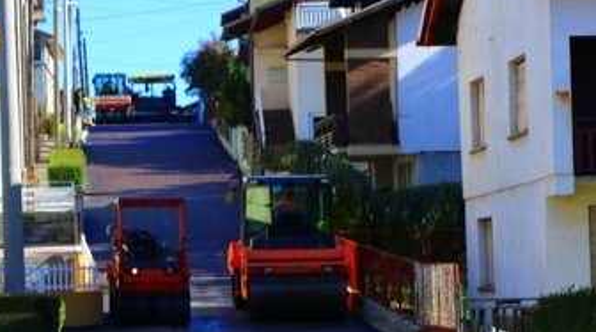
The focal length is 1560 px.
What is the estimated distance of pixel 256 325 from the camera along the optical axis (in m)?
31.2

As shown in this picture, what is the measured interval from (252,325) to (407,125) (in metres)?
13.6

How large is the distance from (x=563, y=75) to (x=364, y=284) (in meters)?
8.80

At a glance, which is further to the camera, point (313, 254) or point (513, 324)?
point (313, 254)

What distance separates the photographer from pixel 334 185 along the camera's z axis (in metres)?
41.8

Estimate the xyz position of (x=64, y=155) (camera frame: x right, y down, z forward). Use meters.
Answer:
(-8.30, -0.38, 55.24)

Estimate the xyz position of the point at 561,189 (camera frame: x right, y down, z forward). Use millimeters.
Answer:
(4463, 396, 26787)

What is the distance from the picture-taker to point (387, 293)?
102 feet

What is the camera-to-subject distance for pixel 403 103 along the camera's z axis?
43461mm

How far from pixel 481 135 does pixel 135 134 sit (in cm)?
4742

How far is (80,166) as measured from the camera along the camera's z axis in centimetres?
5234

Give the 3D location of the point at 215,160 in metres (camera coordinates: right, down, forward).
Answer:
(-3.47, -0.22, 65.56)

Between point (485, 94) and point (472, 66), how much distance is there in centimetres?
101

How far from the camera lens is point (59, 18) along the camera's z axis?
69205 millimetres

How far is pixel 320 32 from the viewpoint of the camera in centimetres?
4476

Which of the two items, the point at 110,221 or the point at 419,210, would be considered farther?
the point at 110,221

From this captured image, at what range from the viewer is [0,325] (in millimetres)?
17834

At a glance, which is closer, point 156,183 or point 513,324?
point 513,324

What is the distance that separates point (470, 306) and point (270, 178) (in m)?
5.38

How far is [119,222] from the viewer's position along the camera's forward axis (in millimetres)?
31542

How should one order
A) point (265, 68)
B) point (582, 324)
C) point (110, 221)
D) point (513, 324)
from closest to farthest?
point (582, 324) < point (513, 324) < point (110, 221) < point (265, 68)

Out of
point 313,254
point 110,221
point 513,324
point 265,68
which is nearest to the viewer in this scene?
point 513,324

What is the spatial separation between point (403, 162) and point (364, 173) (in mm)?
1978
